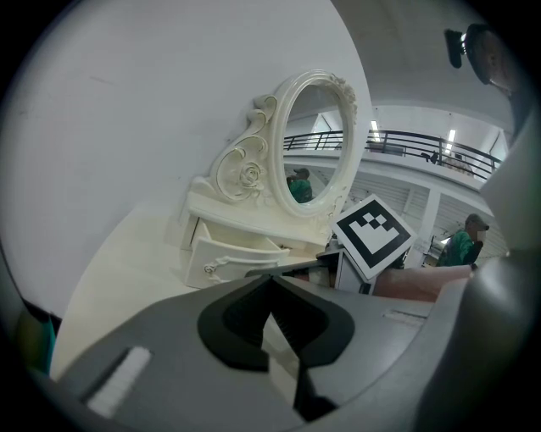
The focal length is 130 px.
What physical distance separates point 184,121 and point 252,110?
17.5cm

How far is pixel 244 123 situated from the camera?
1.013 ft

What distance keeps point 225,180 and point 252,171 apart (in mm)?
71

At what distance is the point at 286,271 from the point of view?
127 mm

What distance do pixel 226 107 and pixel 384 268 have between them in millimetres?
430

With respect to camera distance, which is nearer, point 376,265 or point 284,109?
point 376,265

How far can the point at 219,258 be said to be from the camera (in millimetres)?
151

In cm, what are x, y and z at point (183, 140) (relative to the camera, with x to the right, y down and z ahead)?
(-20.6, -18.1, 24.2)

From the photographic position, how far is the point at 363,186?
3.475 m

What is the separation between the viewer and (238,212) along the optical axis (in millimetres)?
335

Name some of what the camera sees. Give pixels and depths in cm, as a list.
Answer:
- drawer (231, 257): 15.7 cm

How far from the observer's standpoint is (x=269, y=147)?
333mm

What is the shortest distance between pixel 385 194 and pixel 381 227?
4.523 meters

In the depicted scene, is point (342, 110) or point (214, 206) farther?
point (342, 110)

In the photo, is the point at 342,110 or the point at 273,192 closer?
the point at 273,192

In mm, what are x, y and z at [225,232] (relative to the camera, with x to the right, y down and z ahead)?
(-85, 32, 235)

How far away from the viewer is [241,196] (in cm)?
34.4

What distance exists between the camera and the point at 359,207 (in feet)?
0.363
